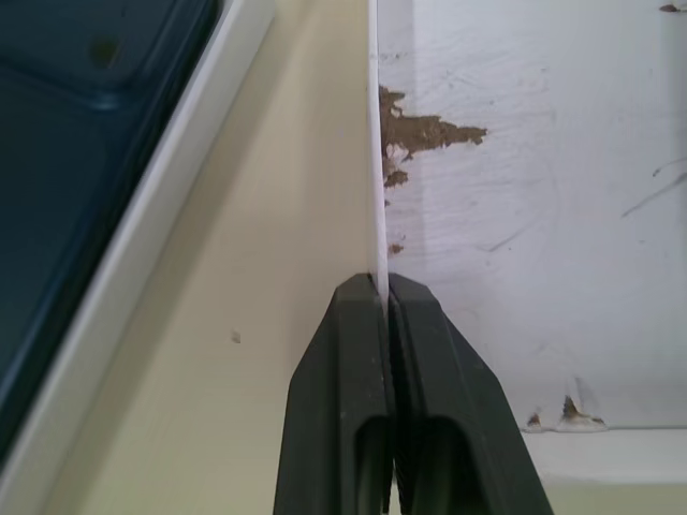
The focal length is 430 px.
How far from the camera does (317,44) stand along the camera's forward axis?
12.6 cm

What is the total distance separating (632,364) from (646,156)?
54 millimetres

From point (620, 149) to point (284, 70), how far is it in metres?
0.10

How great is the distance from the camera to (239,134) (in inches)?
4.67

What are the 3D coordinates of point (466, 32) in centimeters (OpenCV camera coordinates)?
(3.5, -6.1, 11.4)

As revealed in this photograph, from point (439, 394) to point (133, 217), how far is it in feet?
0.25

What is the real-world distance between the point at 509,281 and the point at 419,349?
0.162ft

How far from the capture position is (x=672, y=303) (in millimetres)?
105

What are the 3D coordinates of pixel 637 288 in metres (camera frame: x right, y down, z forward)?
(0.076, 0.008, 0.106)

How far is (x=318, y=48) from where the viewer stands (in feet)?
0.41

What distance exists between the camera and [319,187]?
0.12 metres

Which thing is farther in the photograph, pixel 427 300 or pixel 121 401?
pixel 121 401

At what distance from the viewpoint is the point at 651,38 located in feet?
0.38

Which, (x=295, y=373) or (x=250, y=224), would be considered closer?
(x=295, y=373)

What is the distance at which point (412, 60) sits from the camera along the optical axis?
11.3cm

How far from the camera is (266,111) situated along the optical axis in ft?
0.40

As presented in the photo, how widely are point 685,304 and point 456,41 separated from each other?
90 mm

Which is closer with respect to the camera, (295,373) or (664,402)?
(295,373)

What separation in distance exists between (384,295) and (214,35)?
0.08m

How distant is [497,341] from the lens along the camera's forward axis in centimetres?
10.5

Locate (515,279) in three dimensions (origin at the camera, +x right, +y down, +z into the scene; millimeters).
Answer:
(45, 6, 106)
